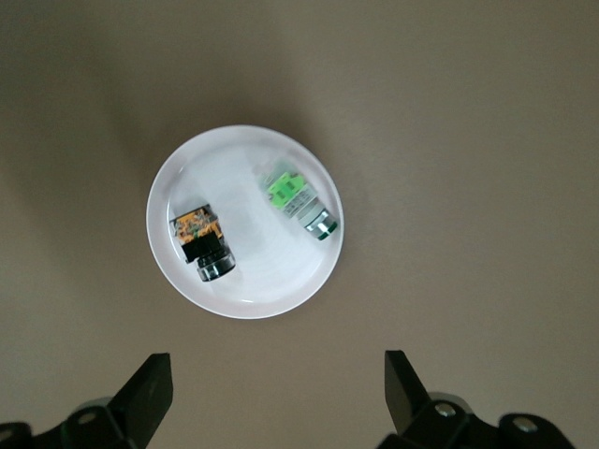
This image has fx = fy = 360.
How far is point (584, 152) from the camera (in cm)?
33.1
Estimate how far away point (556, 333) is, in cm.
37.1
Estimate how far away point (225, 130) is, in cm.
32.0
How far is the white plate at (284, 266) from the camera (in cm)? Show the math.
Real size ≈ 18.5 cm
Edges: (146, 222), (343, 222)
Apparent size = 343 − 146 = 197 px
Distance from the camera = focal length × real size ÷ apparent size = 360 × 18.5 ÷ 197 = 33.8 cm
